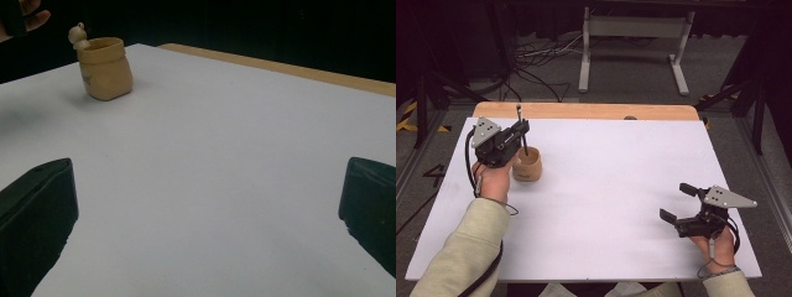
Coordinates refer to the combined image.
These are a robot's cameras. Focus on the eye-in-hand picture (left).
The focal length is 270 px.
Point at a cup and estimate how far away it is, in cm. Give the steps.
Location: (104, 69)
Edges: (79, 66), (124, 52)
Size in pixels = √((124 − 79)² + (66 − 52)²) = 47 px
Physical size ≈ 7.0 cm
Depth = focal length × physical size ÷ size in pixels = 270 × 7.0 ÷ 47 = 40.2 cm
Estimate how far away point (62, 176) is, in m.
0.08
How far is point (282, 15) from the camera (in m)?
1.33
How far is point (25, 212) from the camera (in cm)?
6.3
